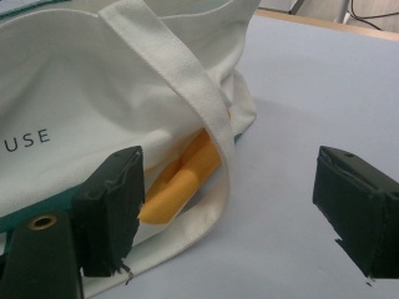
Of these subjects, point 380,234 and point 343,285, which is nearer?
point 380,234

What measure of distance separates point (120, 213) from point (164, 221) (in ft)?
0.317

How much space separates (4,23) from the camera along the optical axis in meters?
0.143

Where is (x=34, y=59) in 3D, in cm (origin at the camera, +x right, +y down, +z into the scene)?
(-9.7, -5.3, 16.1)

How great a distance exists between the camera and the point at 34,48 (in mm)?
157

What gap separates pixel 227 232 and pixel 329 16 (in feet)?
5.894

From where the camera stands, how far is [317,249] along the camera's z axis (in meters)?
0.168

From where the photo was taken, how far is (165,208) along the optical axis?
171 mm

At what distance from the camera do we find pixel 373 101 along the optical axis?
245 mm

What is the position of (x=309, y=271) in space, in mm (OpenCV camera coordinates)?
(66, 73, 160)

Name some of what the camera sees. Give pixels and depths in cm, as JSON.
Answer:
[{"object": "cream strap", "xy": [192, 87], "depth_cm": 13.9}]

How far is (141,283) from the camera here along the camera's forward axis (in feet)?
0.532

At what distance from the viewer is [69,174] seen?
172 mm

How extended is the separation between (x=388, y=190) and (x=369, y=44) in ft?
1.006

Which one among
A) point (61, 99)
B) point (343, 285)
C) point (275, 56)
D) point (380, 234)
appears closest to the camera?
point (380, 234)

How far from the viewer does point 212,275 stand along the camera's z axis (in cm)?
16.2

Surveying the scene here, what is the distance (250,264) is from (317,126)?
0.133 m

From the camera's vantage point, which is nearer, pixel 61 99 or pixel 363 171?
pixel 363 171
